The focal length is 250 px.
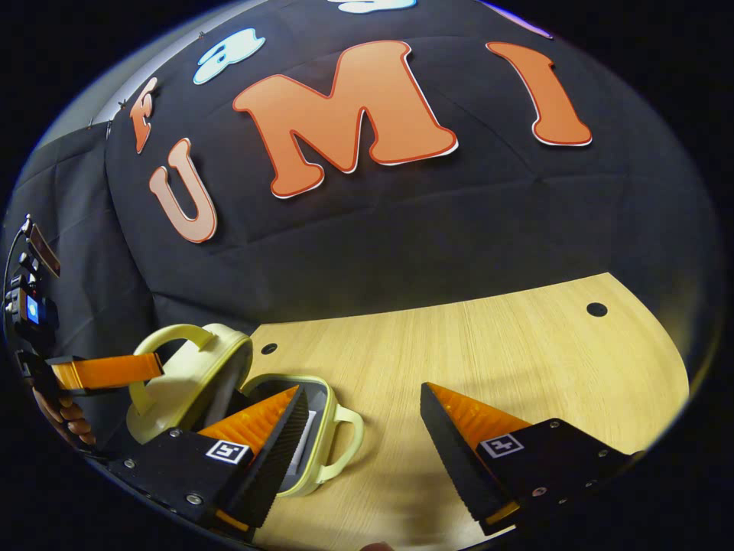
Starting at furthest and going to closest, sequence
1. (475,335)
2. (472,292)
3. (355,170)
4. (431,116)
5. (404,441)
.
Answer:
(472,292)
(475,335)
(355,170)
(431,116)
(404,441)

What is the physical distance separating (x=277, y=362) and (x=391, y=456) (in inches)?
15.47

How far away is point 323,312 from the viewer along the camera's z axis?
637 mm

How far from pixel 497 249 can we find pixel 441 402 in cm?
41.0

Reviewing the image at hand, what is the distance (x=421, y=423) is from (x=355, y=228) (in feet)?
1.320

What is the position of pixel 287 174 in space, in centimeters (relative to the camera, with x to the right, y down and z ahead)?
(-14.9, -21.8, 41.3)

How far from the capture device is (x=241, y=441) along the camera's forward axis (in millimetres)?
72

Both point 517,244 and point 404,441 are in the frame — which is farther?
point 517,244

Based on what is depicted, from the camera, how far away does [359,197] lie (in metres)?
0.421

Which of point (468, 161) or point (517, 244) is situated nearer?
point (468, 161)

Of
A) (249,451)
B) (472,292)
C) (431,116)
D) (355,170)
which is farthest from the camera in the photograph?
(472,292)

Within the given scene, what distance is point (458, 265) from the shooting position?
478 millimetres

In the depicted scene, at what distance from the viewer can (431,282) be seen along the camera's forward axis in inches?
20.34

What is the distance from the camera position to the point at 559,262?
418 millimetres

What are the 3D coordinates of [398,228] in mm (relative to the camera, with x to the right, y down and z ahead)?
(60, -99, 447)

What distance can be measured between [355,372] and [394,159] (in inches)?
17.68

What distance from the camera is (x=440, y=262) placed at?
1.578 ft

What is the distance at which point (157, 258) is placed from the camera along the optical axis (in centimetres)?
61.0

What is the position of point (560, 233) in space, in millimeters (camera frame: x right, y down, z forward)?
(393, -98, 377)

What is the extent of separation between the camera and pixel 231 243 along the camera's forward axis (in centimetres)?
53.6

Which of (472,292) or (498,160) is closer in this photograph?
(498,160)

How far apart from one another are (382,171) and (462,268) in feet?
0.887

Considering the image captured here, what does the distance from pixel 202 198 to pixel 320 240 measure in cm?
32.7
